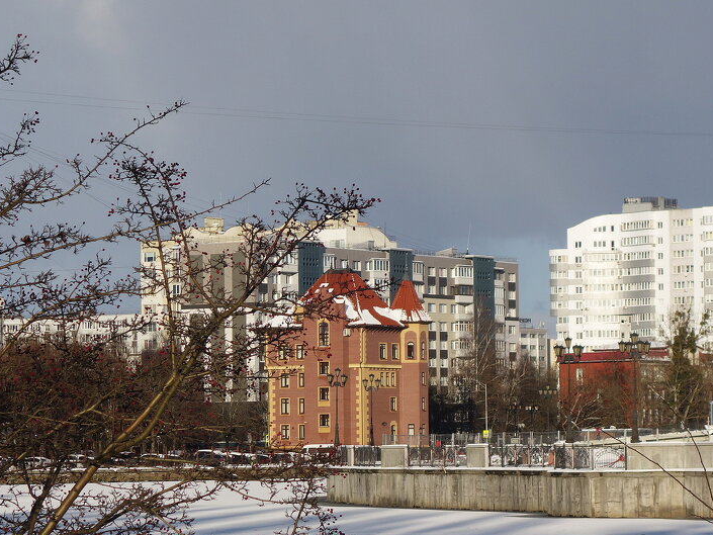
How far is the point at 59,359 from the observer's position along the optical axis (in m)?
8.18

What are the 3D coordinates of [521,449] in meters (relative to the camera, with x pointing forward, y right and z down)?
(54.33, 6.37, 7.05)

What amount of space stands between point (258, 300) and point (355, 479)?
51.7 m

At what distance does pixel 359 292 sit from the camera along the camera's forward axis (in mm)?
7578

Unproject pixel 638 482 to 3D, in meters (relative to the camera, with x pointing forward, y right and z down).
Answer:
(47.47, 9.51, 7.27)

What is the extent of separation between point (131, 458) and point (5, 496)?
860 mm

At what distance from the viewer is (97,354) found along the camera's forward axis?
806 cm

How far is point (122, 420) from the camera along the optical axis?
7.33 metres

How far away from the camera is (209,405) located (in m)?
7.96

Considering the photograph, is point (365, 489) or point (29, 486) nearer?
point (29, 486)

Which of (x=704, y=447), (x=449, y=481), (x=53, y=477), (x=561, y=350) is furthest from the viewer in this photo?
(x=561, y=350)

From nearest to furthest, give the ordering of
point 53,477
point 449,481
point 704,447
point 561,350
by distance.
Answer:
1. point 53,477
2. point 704,447
3. point 449,481
4. point 561,350

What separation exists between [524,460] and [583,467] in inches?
196

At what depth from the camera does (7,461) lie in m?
7.69

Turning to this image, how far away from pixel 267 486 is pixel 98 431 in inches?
40.3

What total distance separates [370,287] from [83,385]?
1773 mm

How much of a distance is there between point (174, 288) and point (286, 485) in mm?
1322

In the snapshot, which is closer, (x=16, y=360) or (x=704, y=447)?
(x=16, y=360)

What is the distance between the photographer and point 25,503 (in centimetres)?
1004

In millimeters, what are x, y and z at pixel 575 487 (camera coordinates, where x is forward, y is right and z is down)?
(48890, 7630, 7673)

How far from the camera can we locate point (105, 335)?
27.2ft

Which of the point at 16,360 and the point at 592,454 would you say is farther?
the point at 592,454

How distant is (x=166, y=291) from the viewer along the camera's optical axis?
7351 millimetres
